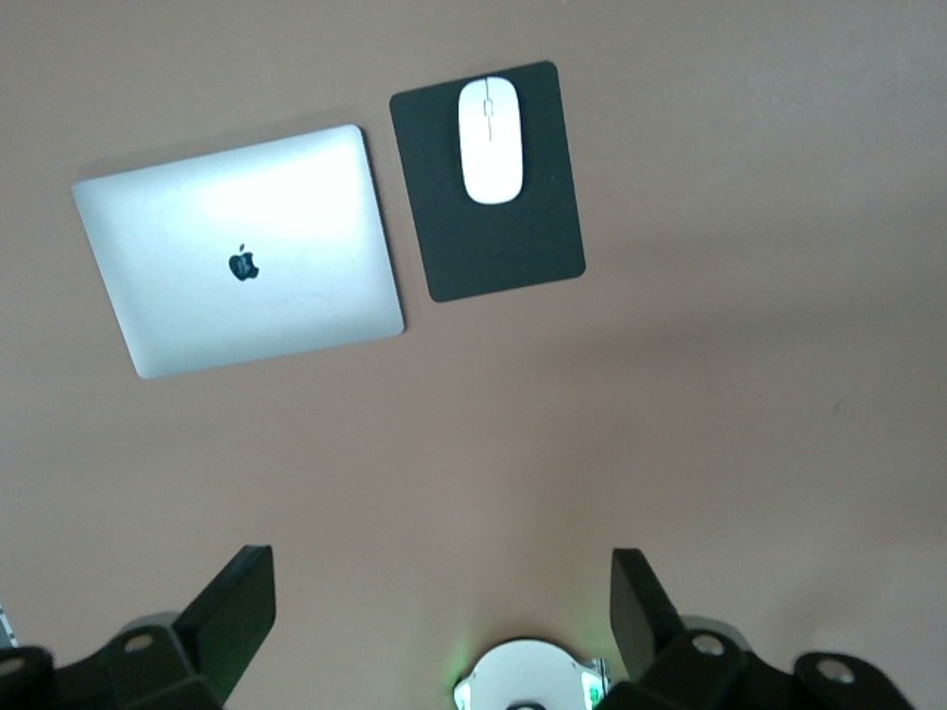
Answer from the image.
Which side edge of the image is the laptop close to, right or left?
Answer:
Left
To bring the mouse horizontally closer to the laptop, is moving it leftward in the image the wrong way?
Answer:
No
